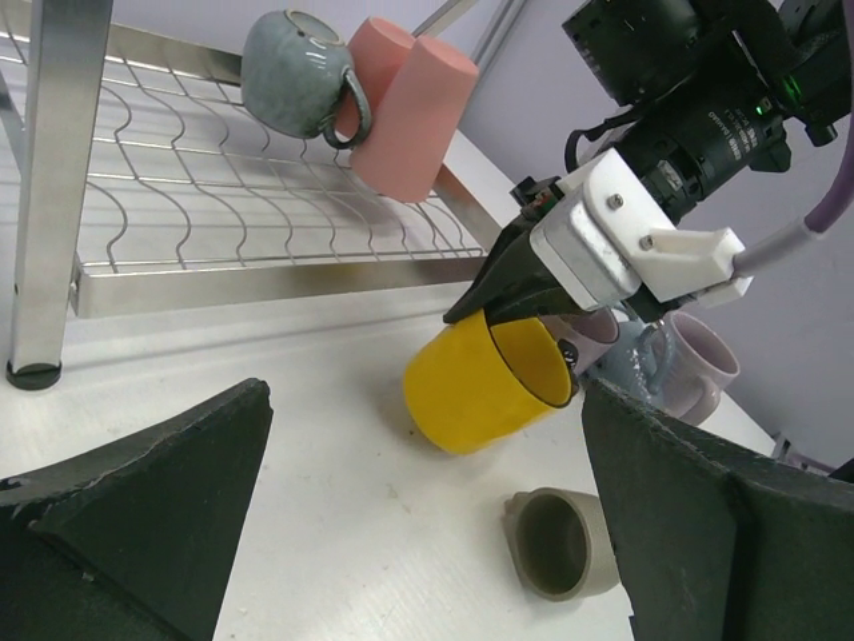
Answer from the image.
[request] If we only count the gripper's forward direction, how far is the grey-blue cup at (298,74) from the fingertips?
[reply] 14.0 inches
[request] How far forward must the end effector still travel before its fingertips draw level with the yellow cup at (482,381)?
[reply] 3.8 inches
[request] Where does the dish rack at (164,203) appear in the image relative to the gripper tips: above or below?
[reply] above
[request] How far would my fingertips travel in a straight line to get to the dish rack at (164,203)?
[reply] 14.0 inches
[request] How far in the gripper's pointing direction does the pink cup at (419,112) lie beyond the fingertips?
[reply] 13.8 inches
